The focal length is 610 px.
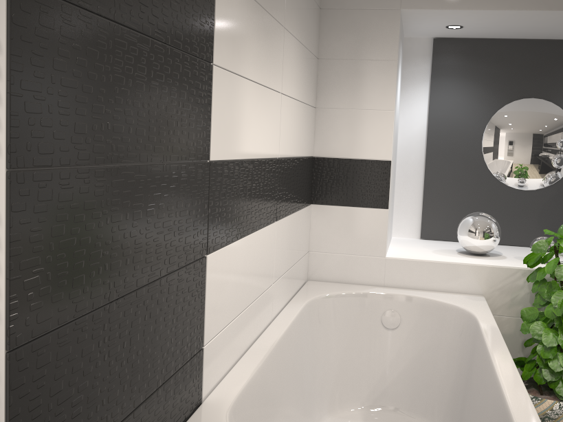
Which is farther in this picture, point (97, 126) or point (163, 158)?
point (163, 158)

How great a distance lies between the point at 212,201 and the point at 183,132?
0.31 m

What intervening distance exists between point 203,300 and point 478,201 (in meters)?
2.82

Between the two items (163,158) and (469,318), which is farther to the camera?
(469,318)

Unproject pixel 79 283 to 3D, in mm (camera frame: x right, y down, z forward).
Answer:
(-372, 133, 1143)

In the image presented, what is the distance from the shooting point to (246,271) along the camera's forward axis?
2268 mm

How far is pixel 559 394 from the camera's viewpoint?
9.73ft

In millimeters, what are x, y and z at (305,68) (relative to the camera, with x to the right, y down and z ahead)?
(124, -734, 3121)

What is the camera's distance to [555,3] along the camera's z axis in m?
3.17

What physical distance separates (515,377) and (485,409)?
0.21m

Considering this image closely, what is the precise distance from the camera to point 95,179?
1.17 meters

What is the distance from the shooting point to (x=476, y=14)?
3368 millimetres

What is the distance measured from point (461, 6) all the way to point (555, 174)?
4.63ft

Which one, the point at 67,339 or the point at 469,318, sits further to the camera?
the point at 469,318

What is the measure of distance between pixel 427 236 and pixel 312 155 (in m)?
1.23

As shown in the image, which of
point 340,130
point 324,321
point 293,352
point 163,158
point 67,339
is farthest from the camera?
point 340,130

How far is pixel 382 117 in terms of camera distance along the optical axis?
11.2 ft

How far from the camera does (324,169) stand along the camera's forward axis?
3.53 m

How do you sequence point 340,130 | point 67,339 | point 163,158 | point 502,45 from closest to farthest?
point 67,339, point 163,158, point 340,130, point 502,45

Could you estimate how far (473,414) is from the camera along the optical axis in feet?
8.32

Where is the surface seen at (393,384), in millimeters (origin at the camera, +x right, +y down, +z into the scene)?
(617, 955, 3341)

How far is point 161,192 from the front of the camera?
58.1 inches

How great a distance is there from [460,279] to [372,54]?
1366 millimetres
